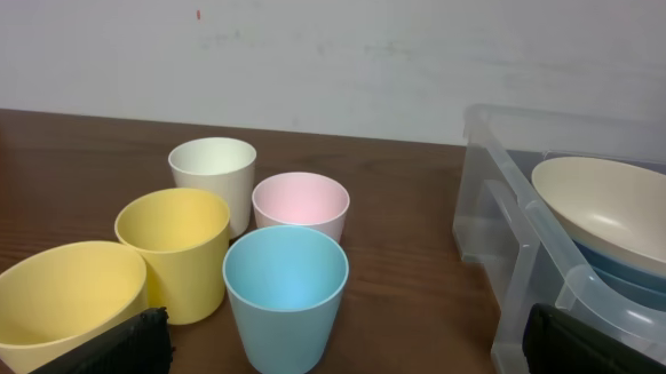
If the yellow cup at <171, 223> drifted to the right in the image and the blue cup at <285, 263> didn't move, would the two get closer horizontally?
yes
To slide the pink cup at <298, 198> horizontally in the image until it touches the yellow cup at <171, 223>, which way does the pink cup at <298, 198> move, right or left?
left
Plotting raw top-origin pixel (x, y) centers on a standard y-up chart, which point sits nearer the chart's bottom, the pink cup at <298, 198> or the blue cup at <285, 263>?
the pink cup
